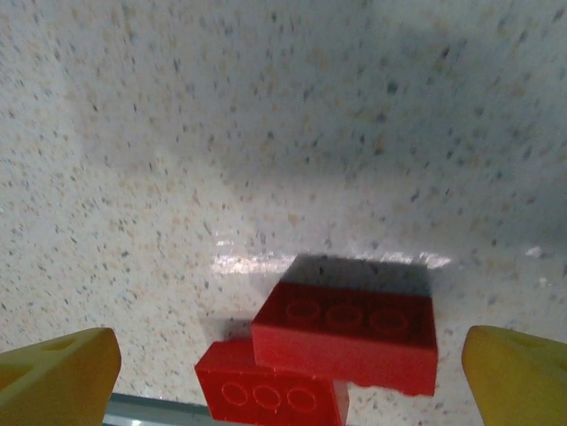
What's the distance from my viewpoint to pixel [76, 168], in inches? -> 6.7 in.
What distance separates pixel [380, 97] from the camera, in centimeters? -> 11.6 cm.
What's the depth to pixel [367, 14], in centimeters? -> 11.0 cm.
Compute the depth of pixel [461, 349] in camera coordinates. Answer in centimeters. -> 13.6 cm.
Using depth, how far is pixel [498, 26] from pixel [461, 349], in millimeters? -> 114 mm.
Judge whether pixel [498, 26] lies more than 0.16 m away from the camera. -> No.
